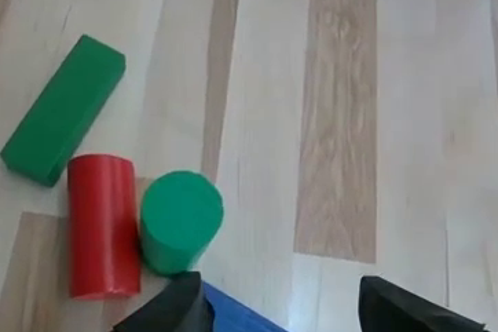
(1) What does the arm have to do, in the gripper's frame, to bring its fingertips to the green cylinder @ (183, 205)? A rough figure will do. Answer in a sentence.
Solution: You'd move 3 cm to the left, 0 cm up and 6 cm forward.
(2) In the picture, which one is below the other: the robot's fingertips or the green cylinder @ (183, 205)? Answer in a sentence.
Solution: In the picture, the robot's fingertips are below the green cylinder @ (183, 205).
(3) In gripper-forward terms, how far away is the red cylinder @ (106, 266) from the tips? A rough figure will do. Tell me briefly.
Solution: Close to 7 cm.
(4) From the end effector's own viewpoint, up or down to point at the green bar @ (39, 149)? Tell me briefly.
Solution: In the picture, up.
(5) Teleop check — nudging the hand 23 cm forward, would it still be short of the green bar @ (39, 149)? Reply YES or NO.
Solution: NO
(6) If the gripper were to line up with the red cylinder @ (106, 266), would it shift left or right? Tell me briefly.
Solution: Should be left.
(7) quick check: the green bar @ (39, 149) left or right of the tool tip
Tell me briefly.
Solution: Left, no doubt.
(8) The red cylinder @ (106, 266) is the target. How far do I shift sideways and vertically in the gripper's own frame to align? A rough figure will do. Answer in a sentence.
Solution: In the end effector's frame, pointing the fingers straight at the red cylinder @ (106, 266) calls for a shift of 7 cm to the left and 3 cm down.
